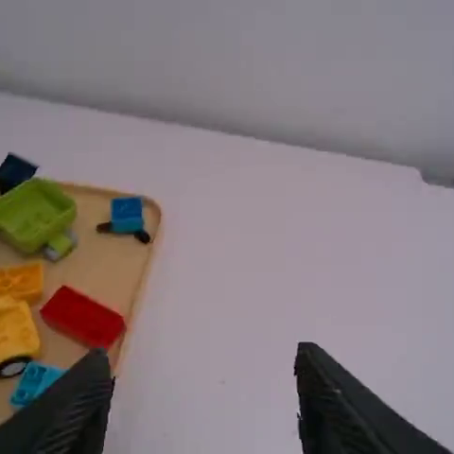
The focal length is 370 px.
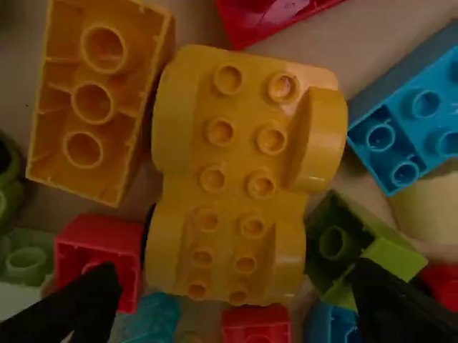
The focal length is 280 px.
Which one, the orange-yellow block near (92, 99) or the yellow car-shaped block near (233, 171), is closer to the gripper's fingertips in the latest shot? yellow car-shaped block
